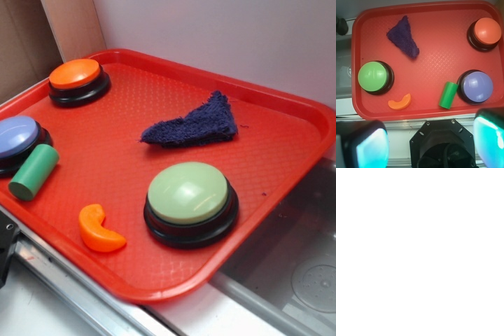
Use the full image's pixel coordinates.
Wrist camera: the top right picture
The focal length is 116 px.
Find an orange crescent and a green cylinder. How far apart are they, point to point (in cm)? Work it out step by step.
Orange crescent: at (399, 102), depth ≈ 28.3 cm
Green cylinder: at (448, 95), depth ≈ 27.1 cm
Difference in the image plane ≈ 11.8 cm
Depth difference = 28.3 − 27.1 = 1.2 cm
Straight-line distance = √(difference in the image plane² + depth difference²) = √(11.8² + 1.2²) = 11.9 cm
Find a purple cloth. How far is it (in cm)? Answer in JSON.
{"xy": [404, 36], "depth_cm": 29.6}
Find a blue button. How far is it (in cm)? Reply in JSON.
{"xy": [476, 85], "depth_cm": 26.5}
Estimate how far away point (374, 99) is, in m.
0.29
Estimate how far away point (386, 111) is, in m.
0.29
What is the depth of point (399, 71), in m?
0.30
